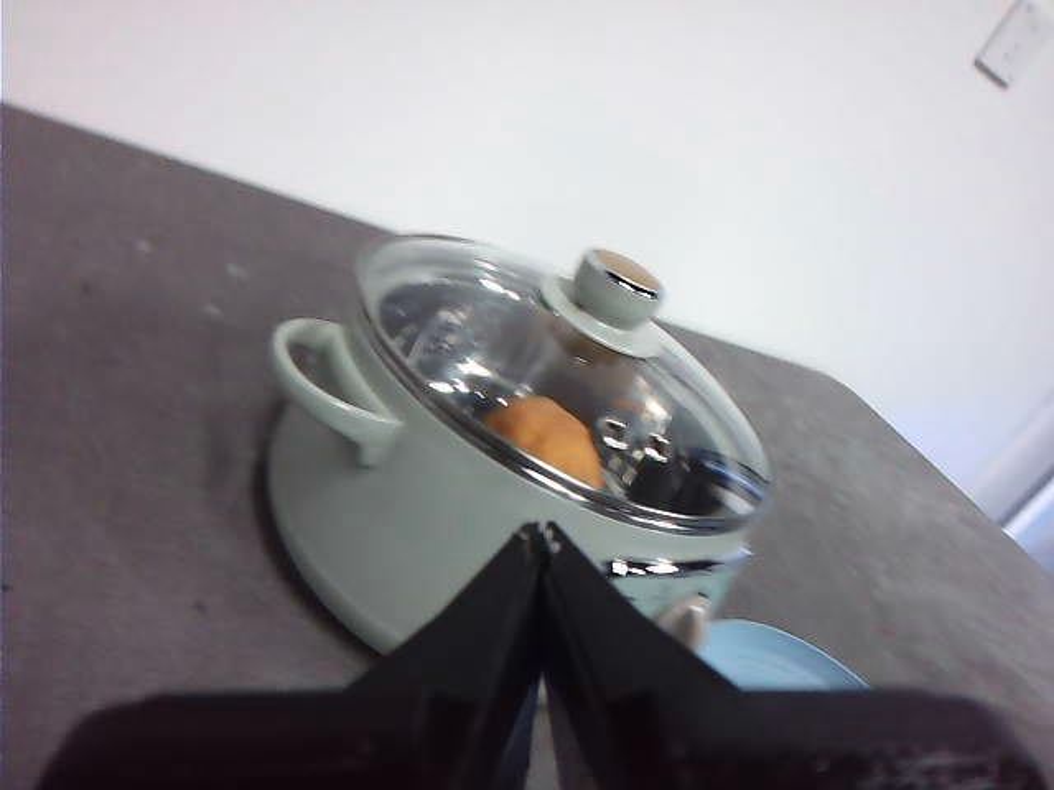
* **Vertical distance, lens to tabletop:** 28.5 cm.
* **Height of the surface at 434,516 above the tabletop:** 9.9 cm.
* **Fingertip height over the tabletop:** 20.7 cm.
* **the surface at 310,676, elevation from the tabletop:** 0.0 cm.
